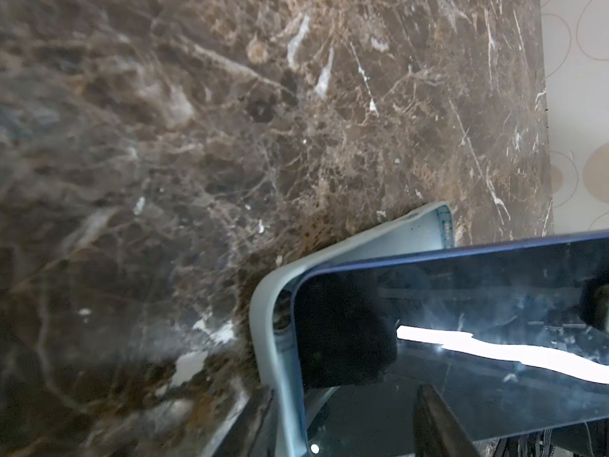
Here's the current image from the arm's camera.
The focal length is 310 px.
Operator: From the camera's point of view, is the case wall at [273, 333] or the spot at pixel [591, 47] farther away?
Robot: That's the spot at pixel [591, 47].
Operator: What depth does the camera see the spot at pixel [485, 277] at, in mm?
Robot: Its depth is about 106 mm.
Operator: Distance from the spot at pixel [453, 87] to the case wall at [273, 333], in mm?
Robot: Approximately 212 mm.
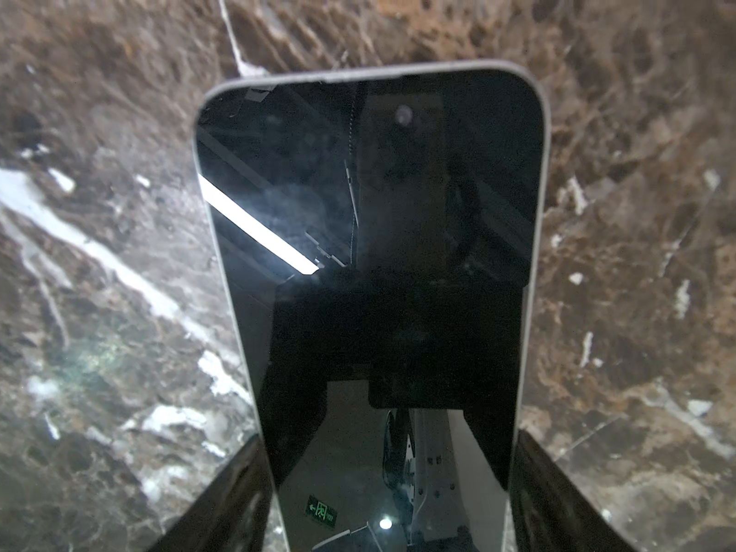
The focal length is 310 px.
Operator: What depth does the camera see the marble table at [667, 239] at, in mm?
Robot: Its depth is about 71 mm.
Operator: Distance from the marble table at [667, 239] to the phone at [370, 229], in mm?
Robot: Approximately 74 mm.
